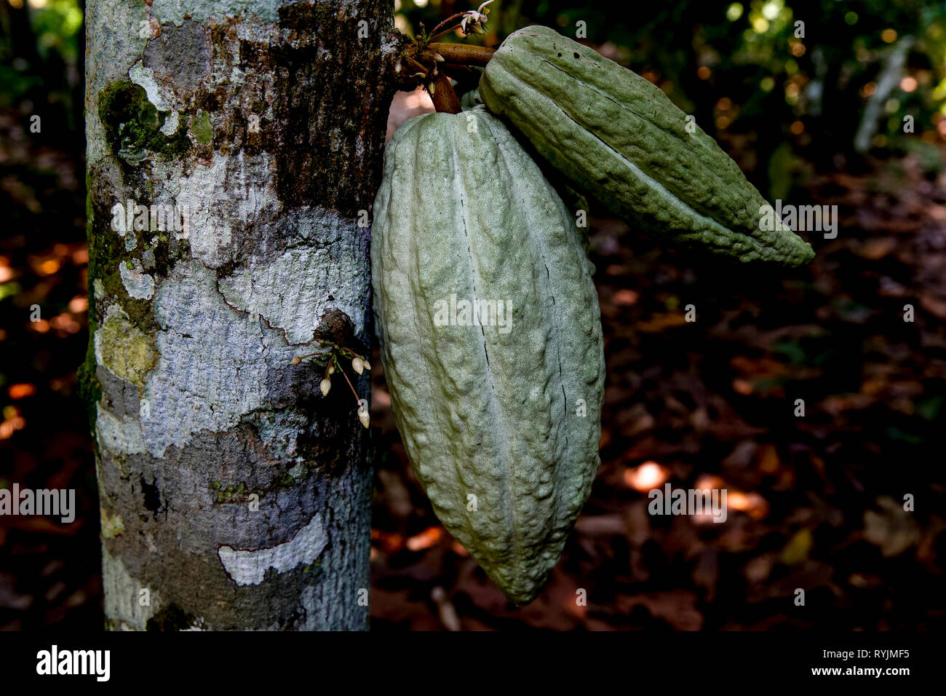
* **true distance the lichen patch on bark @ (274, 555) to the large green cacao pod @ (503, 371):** 0.123 meters.
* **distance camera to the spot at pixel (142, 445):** 0.404 meters.
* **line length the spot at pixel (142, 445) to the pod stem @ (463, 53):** 0.207 meters.
